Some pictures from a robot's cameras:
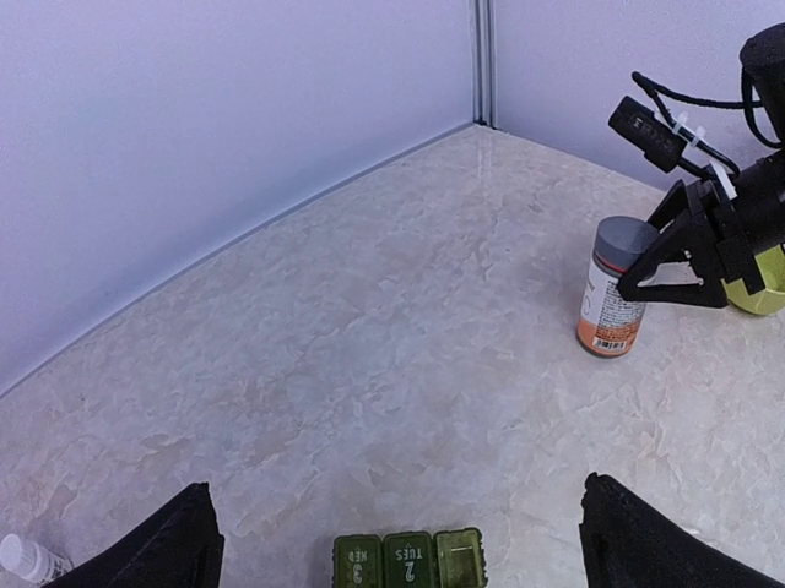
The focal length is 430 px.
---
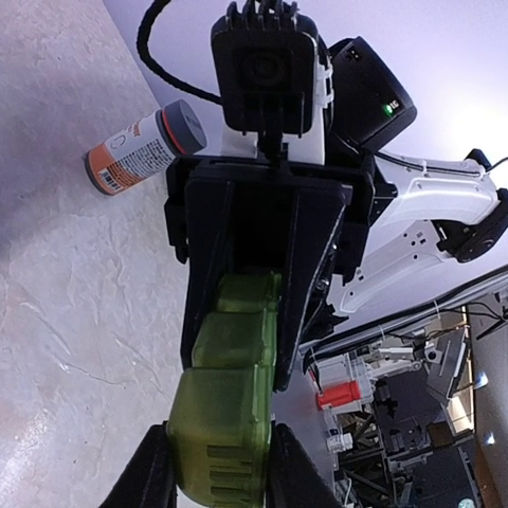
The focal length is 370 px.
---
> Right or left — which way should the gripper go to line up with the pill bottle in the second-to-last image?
Right.
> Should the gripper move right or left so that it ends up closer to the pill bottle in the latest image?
Left.
